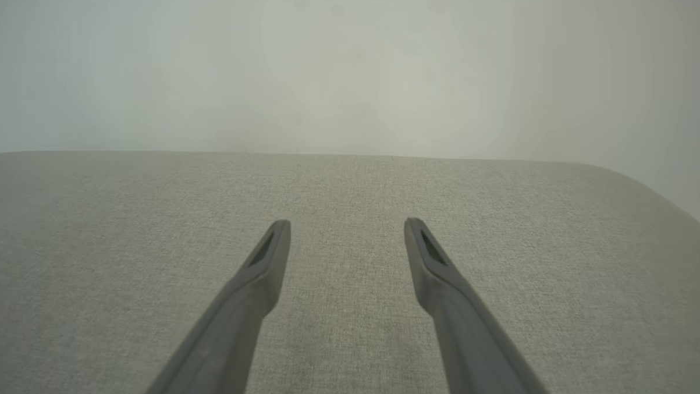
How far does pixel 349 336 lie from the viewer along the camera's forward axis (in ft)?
0.511

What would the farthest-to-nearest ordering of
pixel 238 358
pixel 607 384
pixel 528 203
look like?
pixel 528 203
pixel 607 384
pixel 238 358

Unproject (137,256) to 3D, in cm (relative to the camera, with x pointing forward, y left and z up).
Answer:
(20.9, 15.8, -4.4)

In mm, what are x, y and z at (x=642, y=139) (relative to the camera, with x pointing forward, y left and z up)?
(483, -524, 105)

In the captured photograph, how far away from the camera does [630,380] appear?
13.2cm

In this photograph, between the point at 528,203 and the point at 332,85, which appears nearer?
the point at 528,203

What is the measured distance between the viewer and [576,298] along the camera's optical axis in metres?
0.175

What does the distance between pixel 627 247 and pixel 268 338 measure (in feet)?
0.939

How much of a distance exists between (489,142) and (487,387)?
1.742 feet

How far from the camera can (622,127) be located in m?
0.478

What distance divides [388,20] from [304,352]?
46.5cm

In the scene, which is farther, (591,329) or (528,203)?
(528,203)

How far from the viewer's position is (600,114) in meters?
0.473

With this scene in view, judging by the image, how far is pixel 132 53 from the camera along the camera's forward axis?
1.619ft

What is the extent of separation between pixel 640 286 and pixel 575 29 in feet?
1.367

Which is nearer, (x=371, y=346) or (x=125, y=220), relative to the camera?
(x=371, y=346)

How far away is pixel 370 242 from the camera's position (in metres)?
0.219

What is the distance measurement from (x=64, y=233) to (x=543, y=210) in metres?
0.422

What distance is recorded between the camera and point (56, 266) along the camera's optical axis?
0.200 m

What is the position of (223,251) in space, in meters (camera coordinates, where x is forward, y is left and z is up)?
(0.213, 0.095, -0.041)

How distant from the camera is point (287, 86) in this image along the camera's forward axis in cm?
50.1

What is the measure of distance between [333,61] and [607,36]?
42.0cm

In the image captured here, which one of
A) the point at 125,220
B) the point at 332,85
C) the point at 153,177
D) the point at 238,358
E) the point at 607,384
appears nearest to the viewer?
the point at 238,358
